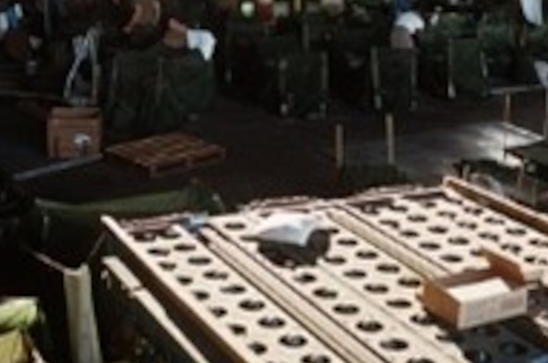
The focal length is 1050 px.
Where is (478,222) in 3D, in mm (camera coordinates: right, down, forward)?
(881, 176, 4521)

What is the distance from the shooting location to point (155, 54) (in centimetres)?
1450

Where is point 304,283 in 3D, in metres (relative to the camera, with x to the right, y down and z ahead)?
(0.11, 0.37, 3.84)

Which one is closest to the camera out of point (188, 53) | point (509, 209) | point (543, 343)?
point (543, 343)

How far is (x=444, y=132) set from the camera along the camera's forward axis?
14.6 metres

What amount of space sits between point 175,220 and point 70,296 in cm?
156

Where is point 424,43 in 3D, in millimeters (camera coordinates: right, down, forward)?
(2393, -2190, 16508)

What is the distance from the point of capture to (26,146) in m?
13.7

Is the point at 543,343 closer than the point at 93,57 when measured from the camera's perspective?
Yes

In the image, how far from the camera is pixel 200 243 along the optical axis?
431cm

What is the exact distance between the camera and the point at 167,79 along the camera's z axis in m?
14.5

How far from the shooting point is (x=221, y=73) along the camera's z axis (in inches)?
660

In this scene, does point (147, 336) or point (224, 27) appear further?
point (224, 27)

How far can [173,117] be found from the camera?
1456 centimetres

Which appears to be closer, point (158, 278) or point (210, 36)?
point (158, 278)

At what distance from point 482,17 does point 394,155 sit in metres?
5.92

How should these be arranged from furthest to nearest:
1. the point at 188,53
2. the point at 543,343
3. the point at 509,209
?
1. the point at 188,53
2. the point at 509,209
3. the point at 543,343

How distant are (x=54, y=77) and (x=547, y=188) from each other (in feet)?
26.3

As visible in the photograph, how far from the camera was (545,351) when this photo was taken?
3361mm

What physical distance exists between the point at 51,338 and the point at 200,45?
8.99 metres

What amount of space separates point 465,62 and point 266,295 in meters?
13.0

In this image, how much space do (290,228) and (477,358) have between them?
1.10m

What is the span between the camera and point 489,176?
11.1 m
